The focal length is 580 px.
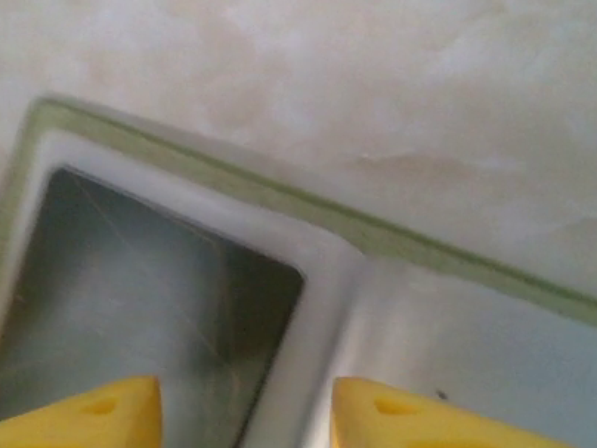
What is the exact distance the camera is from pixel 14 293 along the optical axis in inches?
4.81

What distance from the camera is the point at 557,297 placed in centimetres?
11.1

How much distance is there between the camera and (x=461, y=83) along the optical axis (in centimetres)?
11.0

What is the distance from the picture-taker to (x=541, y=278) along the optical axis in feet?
0.363

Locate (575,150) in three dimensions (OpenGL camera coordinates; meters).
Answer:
(0.050, 0.013, -0.109)

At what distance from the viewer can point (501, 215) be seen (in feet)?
0.363

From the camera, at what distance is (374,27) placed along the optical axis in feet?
0.363

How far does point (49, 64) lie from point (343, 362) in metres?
0.087

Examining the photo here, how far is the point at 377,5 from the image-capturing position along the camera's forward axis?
110 millimetres

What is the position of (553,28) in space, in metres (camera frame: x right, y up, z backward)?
(0.046, 0.036, -0.108)

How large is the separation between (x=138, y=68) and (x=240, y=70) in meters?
0.022

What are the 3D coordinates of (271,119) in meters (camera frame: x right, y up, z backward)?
(-0.006, 0.021, -0.114)

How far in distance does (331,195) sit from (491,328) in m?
0.038

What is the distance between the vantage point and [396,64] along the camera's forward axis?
111mm

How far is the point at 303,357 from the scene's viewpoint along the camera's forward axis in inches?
4.54

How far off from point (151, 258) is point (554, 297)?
77 millimetres

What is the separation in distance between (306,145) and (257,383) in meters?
0.048

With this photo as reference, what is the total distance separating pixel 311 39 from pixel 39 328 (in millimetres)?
83
